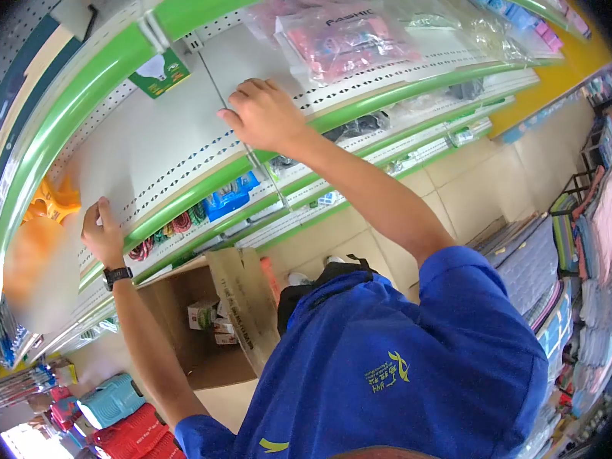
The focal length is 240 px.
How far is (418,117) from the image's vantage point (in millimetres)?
712

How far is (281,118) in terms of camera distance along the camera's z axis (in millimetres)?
283

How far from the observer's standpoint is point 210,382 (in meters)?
0.937

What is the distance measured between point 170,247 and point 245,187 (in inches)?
13.15

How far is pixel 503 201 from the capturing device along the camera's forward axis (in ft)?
6.766

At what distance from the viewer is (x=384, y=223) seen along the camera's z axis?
1.072 ft

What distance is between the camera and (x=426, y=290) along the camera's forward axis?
262 mm

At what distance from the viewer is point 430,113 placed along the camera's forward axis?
718mm

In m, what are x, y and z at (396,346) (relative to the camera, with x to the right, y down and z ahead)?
(0.098, 0.124, 0.215)

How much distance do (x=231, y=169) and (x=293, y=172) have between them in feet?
1.142

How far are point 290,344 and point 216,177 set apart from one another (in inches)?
12.52

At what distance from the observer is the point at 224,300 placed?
640mm

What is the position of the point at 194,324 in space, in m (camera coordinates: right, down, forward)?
(-0.520, 0.445, 0.946)

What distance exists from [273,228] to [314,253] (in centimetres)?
36.7

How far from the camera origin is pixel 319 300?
0.541 m

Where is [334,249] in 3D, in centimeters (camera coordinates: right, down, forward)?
(20.9, 15.2, 174.5)
